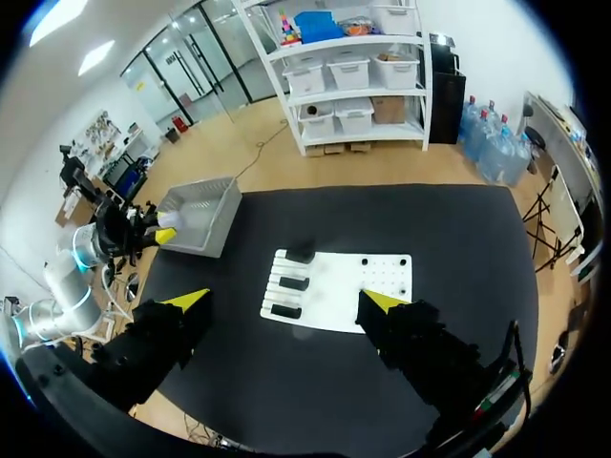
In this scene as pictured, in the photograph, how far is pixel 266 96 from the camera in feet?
10.019

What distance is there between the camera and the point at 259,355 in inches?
13.54

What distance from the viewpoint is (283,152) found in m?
1.978

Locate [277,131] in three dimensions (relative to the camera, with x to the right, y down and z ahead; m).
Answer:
(-0.188, -1.106, 2.265)

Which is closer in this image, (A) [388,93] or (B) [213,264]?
(B) [213,264]

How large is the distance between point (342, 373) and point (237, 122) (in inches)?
130.34

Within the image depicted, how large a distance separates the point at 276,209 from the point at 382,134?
55.01 inches

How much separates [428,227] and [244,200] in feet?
1.660

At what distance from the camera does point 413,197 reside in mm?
428

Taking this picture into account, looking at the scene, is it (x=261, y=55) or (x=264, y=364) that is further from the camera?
(x=261, y=55)

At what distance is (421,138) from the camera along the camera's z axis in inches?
53.13

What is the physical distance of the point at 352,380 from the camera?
26.9 cm

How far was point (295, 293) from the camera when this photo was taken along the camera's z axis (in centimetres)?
39.1

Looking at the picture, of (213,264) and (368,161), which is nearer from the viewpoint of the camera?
(213,264)

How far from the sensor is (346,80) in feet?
3.724

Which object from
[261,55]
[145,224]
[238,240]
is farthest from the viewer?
[261,55]

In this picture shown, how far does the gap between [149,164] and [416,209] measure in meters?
4.527

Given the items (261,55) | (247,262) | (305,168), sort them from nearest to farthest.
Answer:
(247,262) < (261,55) < (305,168)

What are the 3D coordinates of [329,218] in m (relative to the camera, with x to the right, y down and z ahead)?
(0.087, -0.008, 0.474)

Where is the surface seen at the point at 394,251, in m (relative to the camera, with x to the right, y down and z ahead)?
(0.211, 0.060, 0.379)

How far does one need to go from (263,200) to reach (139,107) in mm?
4935

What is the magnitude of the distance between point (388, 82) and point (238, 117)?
260.1 cm

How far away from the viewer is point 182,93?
9.785 feet
